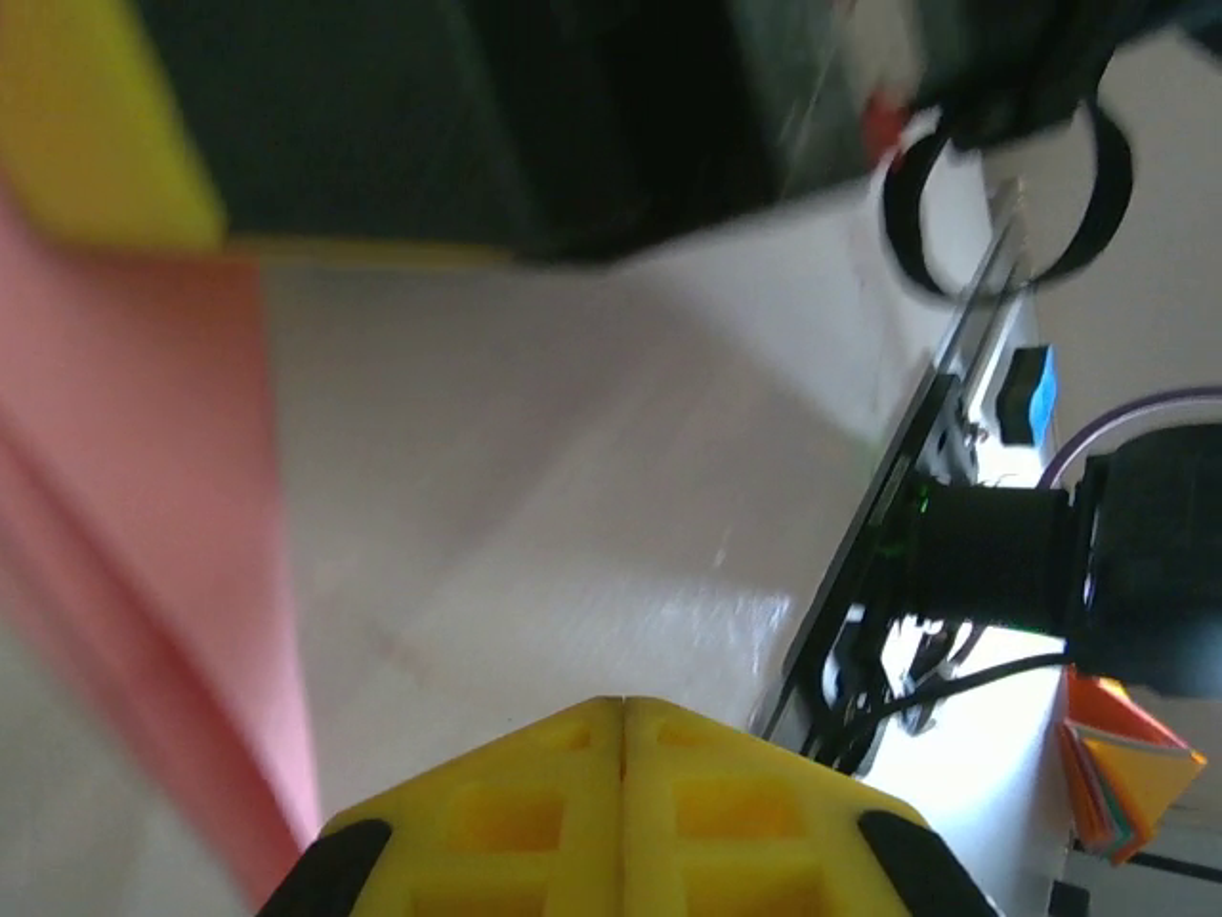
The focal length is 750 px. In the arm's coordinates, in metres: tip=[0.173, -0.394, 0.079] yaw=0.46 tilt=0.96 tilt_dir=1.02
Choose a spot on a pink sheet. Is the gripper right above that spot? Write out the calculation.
Pink sheet: pixel (142, 524)
Where the gripper would land: (346, 655)
Gap right in the picture ≈ -0.033 m
Gap up in the picture ≈ 0.026 m
Picture right, in the arm's axes = (cos(yaw), sin(yaw)) = (cos(0.46), sin(0.46)) = (0.896, 0.444)
Picture up, in the arm's axes = (-sin(yaw), cos(yaw)) = (-0.444, 0.896)
Move = gap right · picture right + gap up · picture up = -0.033 · (0.896, 0.444) + 0.026 · (-0.444, 0.896) = (-0.041, 0.009) m
Goal = tip + move = (0.173, -0.394) + (-0.041, 0.009) = (0.132, -0.385) m
Length of the move = √((-0.041)² + 0.009²) = 0.042 m
Lined up (within 0.02 m)? 0.042 ≥ 0.02, so no
